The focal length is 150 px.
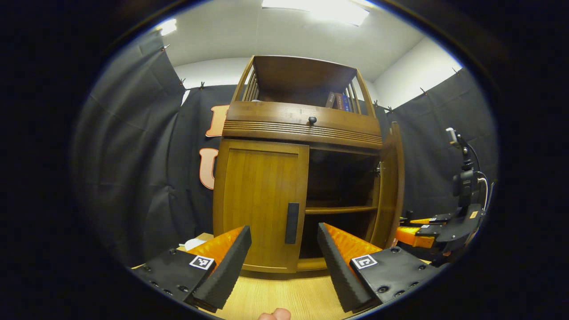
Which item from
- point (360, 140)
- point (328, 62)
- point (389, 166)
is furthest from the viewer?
point (328, 62)

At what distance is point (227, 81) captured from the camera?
1116 millimetres

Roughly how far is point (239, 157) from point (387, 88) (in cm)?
212.0

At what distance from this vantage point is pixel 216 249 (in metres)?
0.087

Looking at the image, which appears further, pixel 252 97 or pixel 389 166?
pixel 252 97

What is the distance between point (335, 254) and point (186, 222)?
116.9 cm

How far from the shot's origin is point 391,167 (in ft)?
1.200

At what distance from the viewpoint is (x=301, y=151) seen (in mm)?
430

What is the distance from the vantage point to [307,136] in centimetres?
43.3

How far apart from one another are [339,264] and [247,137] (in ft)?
1.385

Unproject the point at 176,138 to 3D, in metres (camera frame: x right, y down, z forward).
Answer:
(-0.833, -0.213, 0.851)

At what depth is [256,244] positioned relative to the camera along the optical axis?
379mm

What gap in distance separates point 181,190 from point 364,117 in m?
1.226

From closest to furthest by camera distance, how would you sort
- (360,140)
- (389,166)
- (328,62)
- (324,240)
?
(324,240) < (389,166) < (360,140) < (328,62)

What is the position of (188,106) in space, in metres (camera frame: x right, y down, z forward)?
(-0.830, -0.560, 0.938)

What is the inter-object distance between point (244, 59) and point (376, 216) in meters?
2.097

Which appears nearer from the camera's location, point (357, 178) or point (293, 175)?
point (293, 175)

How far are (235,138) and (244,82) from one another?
1.075ft

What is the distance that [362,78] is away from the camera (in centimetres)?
54.9

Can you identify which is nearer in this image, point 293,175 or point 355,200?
point 293,175

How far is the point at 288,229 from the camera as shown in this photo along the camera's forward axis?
366mm

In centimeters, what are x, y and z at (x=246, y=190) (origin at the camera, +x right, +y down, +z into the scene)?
(-11.0, 9.1, 40.2)

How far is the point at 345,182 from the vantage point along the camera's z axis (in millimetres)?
725
